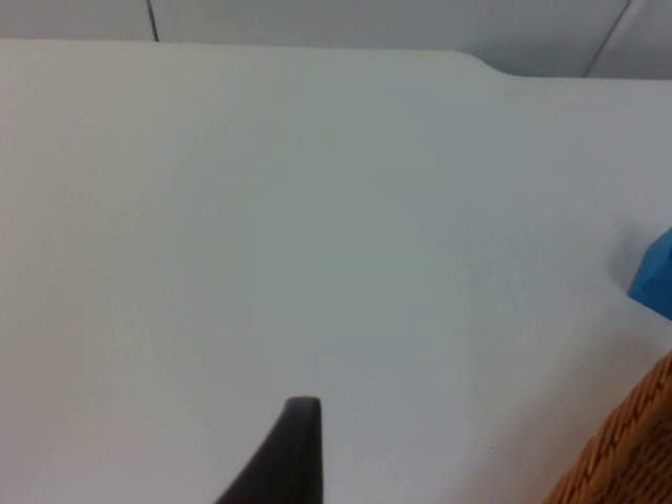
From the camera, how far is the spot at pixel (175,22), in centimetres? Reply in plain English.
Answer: The camera sees the spot at pixel (175,22) at a depth of 53.7 centimetres.
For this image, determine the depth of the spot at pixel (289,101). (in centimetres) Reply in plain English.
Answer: The spot at pixel (289,101) has a depth from the camera of 54.2 centimetres.
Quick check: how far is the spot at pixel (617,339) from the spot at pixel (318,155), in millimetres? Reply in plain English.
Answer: The Euclidean distance from the spot at pixel (617,339) to the spot at pixel (318,155) measures 265 millimetres.
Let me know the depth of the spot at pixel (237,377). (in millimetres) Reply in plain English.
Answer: The z-distance from the camera to the spot at pixel (237,377) is 431 millimetres.
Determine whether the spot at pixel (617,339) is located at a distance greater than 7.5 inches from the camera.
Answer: yes
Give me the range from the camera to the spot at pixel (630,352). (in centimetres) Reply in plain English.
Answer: The distance from the camera to the spot at pixel (630,352) is 46.7 centimetres.
